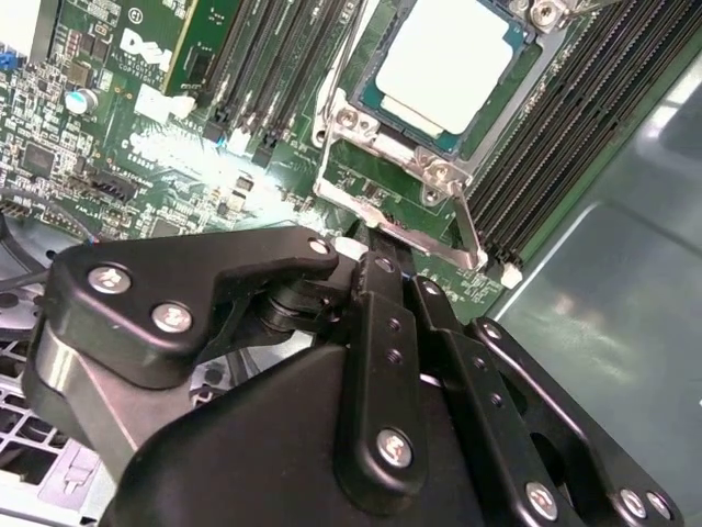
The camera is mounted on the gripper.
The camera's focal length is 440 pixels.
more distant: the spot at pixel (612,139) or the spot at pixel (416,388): The spot at pixel (612,139).
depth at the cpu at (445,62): 166 mm.
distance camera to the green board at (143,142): 183 mm.
